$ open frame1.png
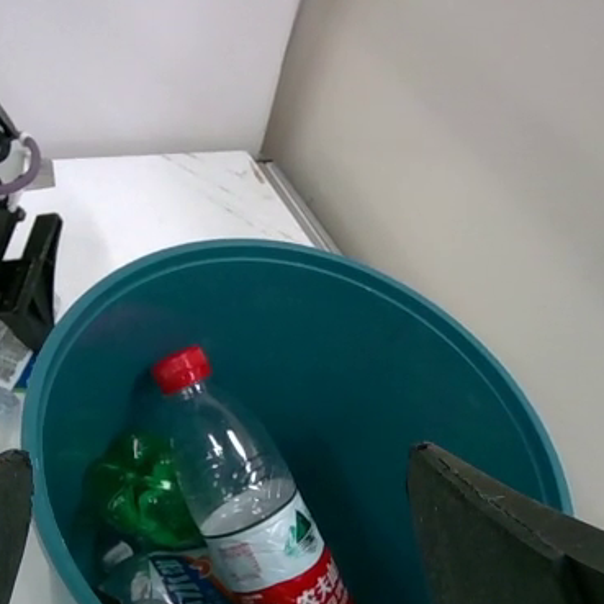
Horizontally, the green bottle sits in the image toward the left.
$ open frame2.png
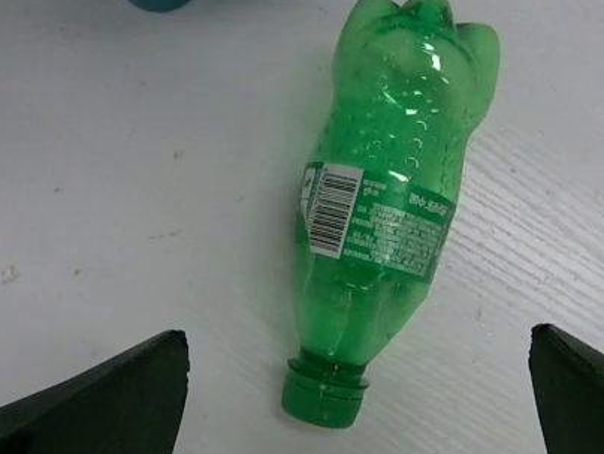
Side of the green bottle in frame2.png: right.
